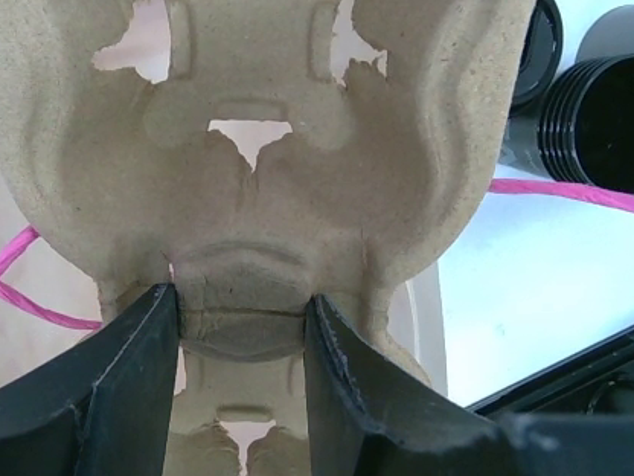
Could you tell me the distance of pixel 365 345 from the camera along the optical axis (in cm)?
10.5

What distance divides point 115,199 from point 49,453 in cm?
8.9

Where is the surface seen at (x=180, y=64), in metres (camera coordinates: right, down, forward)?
(-0.033, -0.041, 0.141)

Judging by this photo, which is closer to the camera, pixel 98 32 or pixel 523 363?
pixel 98 32

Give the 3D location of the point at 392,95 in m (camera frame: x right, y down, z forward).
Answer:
(0.016, -0.032, 0.135)

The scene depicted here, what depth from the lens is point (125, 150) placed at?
0.464 feet

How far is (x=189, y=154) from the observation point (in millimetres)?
150

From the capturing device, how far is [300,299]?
14.5cm

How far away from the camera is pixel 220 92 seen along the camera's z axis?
14.5 centimetres

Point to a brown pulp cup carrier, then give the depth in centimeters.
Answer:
(250, 60), 14.2 centimeters

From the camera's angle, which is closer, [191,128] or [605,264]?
[191,128]

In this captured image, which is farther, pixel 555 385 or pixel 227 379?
pixel 555 385

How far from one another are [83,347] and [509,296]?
0.483m

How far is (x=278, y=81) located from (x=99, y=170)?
47 millimetres

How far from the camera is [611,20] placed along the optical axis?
1.603 feet

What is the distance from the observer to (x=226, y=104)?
0.481 ft

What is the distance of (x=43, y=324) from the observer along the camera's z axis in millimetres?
409

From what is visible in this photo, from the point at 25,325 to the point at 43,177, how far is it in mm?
325
